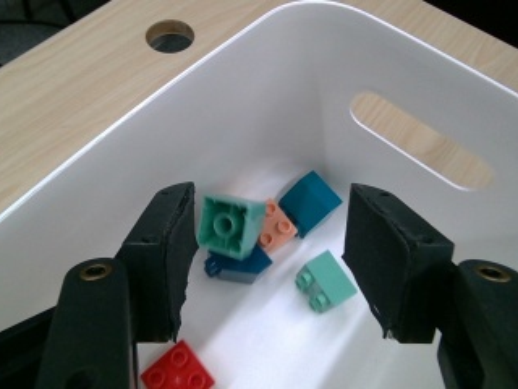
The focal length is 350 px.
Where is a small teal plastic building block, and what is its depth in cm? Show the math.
Position in the image: (322, 281)
Endpoints: (309, 263), (338, 304)
Size in the image = √((338 - 309)² + (304 - 263)²) = 50 px
Physical size ≈ 3.0 cm
Depth = focal length × physical size / size in the image = 350 × 3.0 / 50 = 21.0 cm
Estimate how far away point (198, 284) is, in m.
0.245
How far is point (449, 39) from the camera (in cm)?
38.6
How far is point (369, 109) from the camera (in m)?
0.333
